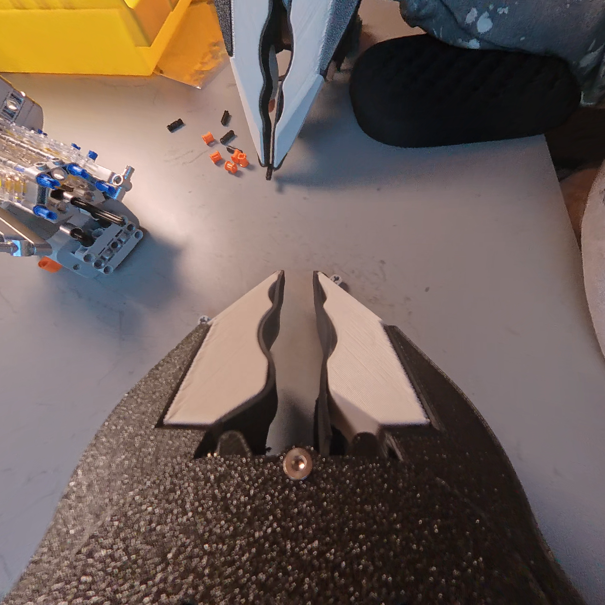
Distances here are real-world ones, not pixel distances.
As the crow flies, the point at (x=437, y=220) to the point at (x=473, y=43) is 174 mm.
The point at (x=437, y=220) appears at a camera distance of 189 mm.
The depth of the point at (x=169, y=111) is 245 mm.
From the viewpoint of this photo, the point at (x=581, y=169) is 204 mm away.
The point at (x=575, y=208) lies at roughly 188 mm from the camera.
